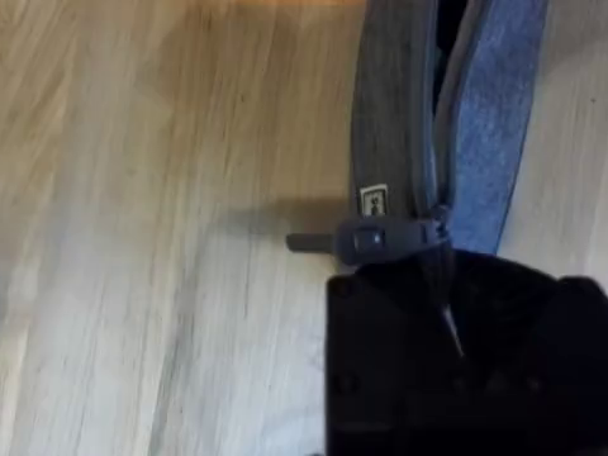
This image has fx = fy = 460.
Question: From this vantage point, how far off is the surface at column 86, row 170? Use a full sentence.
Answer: The distance from the camera to the surface at column 86, row 170 is 29.6 centimeters.

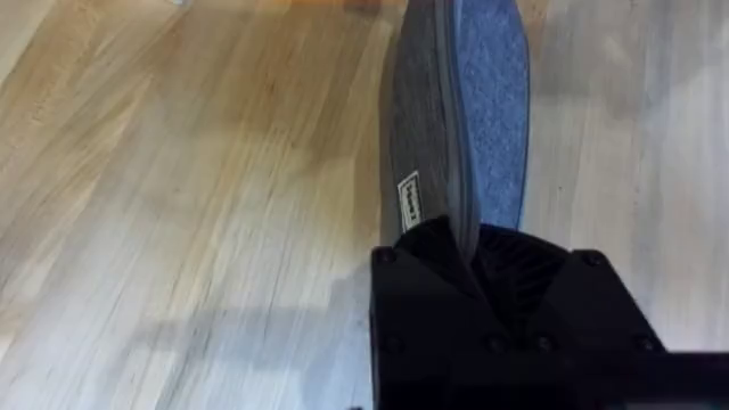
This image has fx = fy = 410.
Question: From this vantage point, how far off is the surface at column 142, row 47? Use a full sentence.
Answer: The distance from the camera to the surface at column 142, row 47 is 30.8 centimeters.

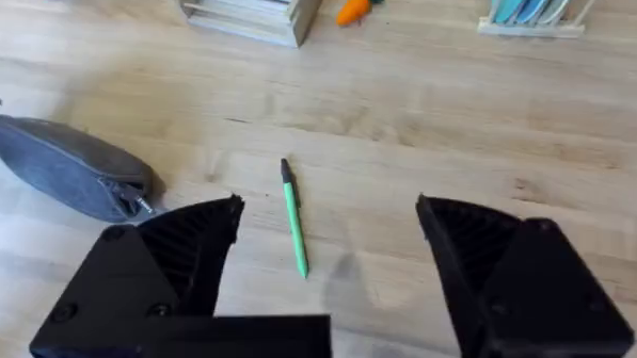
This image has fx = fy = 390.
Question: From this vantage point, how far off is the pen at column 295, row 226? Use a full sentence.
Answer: The distance from the camera to the pen at column 295, row 226 is 46.1 centimeters.

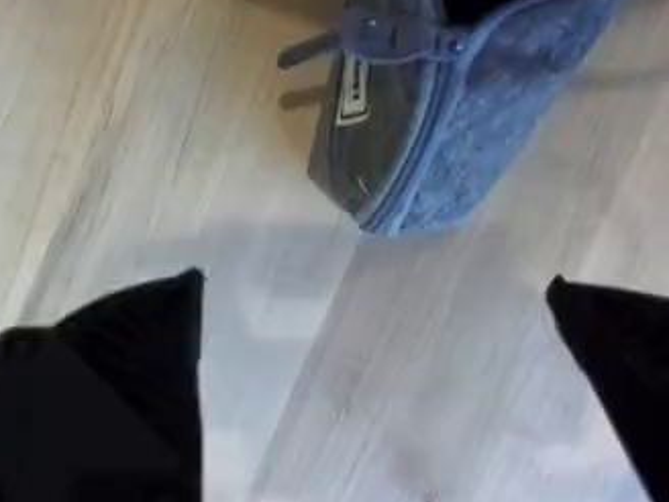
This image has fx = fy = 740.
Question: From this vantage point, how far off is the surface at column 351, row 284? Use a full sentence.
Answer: The distance from the camera to the surface at column 351, row 284 is 34.8 centimeters.

